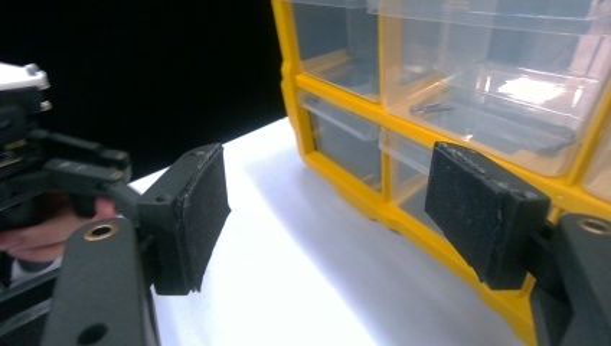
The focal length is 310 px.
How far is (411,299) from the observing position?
24.0cm

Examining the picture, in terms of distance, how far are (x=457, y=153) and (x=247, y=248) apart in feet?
0.81

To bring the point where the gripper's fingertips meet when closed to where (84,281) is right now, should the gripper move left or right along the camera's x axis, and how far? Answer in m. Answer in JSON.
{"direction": "left", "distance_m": 0.049}

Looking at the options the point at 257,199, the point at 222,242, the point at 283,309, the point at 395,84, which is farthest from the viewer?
the point at 257,199

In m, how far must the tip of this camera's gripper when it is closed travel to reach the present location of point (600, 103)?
0.12

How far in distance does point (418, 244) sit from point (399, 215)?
2.9cm

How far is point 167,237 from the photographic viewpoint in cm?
7.4

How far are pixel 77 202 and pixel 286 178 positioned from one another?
0.22 m

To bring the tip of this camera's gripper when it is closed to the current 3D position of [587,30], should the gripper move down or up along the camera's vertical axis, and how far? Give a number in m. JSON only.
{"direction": "up", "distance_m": 0.060}

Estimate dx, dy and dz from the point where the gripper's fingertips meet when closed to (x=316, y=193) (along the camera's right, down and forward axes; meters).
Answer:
(0.004, 0.017, 0.241)

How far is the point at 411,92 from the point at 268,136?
0.29m

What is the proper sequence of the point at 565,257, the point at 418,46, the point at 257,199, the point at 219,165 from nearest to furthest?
the point at 565,257
the point at 219,165
the point at 418,46
the point at 257,199

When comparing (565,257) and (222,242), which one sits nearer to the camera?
(565,257)

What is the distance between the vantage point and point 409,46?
0.637 ft

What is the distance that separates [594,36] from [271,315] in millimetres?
250

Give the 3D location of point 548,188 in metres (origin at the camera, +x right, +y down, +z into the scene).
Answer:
(0.119, 0.007, 0.152)

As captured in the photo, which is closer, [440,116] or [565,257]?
[565,257]

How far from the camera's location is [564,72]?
13.1 cm

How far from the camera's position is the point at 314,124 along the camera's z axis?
35.2 centimetres

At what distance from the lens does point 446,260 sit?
241 mm

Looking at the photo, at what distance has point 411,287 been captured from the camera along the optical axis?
0.25 metres

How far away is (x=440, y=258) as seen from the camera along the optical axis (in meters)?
0.25

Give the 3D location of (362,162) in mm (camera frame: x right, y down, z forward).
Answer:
(55, -10, 300)

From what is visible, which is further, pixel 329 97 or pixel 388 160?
pixel 329 97

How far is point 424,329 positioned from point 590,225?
18.2cm

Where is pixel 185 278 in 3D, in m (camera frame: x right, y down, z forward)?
(-0.030, 0.027, 0.078)

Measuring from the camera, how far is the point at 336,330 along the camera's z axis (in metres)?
0.23
